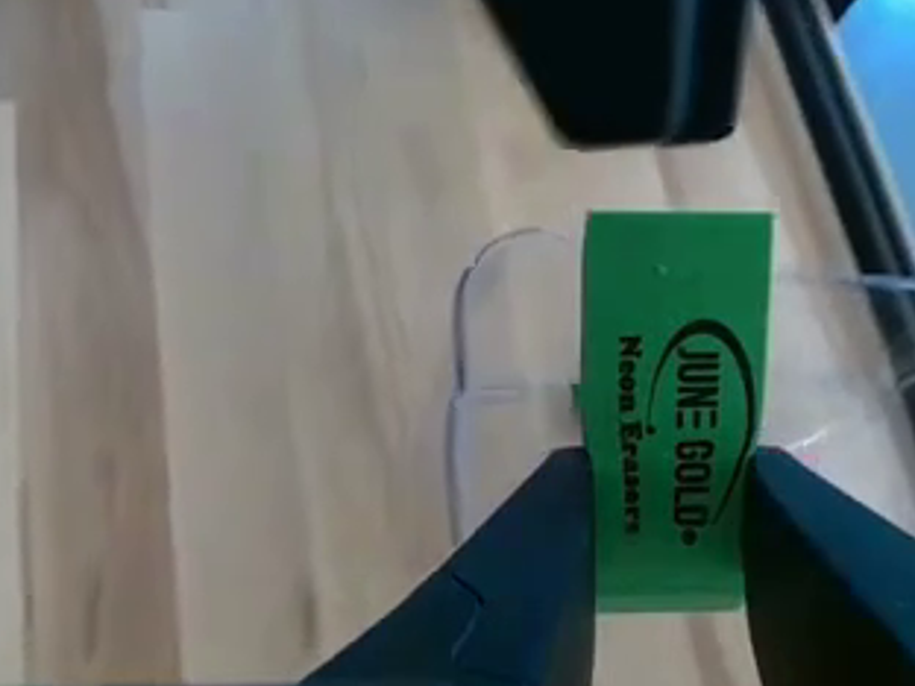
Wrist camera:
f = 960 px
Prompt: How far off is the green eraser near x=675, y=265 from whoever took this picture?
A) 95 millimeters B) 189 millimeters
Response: A

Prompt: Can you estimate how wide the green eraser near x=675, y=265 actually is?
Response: 18 millimeters

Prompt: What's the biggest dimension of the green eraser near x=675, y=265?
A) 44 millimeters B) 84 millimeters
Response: A

